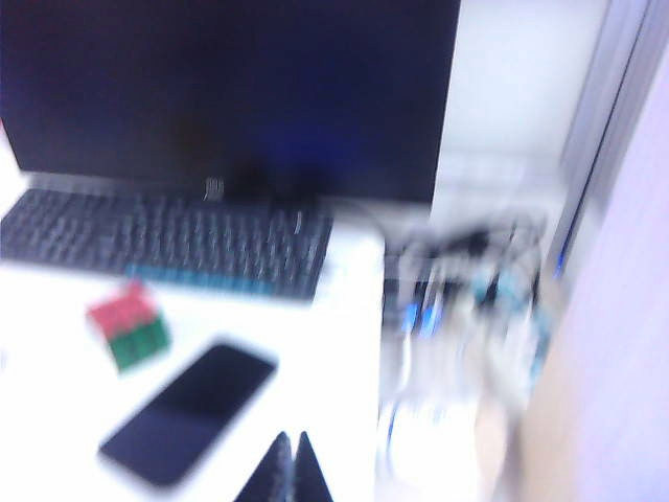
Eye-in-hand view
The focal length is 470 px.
**Question:** What would the black phone at (x=161, y=441) measure tip to tip? In cm, please. A rough figure will do.
**Answer:** Around 14 cm, longest side.

**Question:** what depth is the black phone at (x=161, y=441) at
In cm, please. A rough figure will do.
**Answer:** That's 40 cm.

